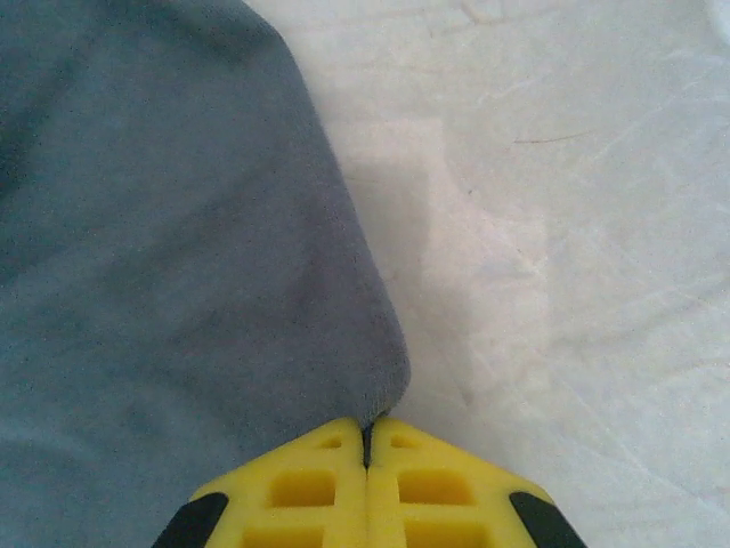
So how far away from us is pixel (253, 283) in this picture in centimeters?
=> About 11.1 centimetres from the camera.
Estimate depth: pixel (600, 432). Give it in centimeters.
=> Somewhere near 11.6 centimetres.
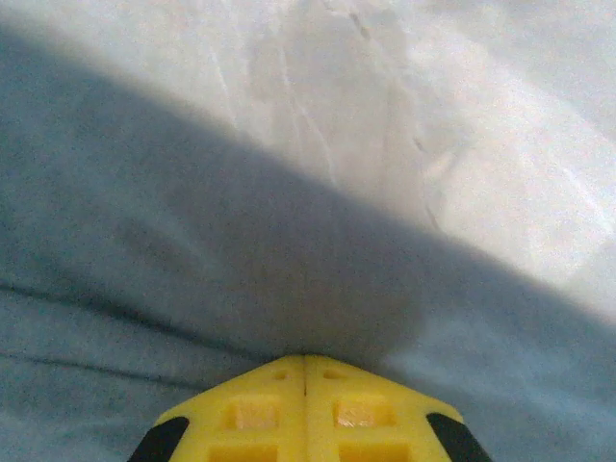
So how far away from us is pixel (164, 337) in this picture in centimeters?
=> About 8.9 centimetres from the camera.
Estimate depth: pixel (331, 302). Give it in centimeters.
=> Somewhere near 8.5 centimetres.
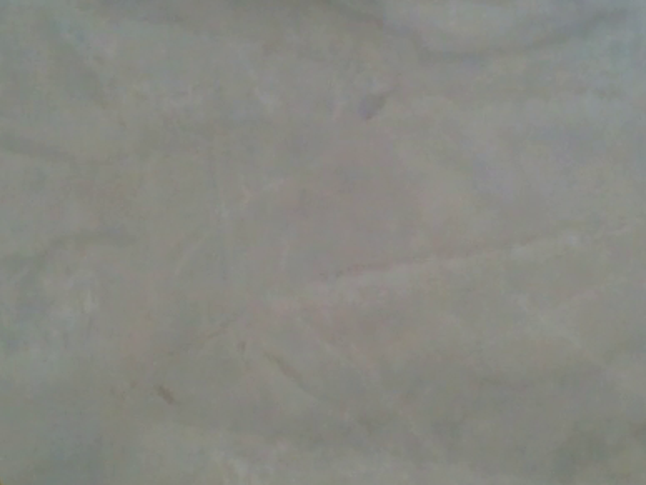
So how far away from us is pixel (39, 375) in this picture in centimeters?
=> About 12.8 centimetres from the camera.
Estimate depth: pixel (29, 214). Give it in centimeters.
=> Somewhere near 14.8 centimetres.
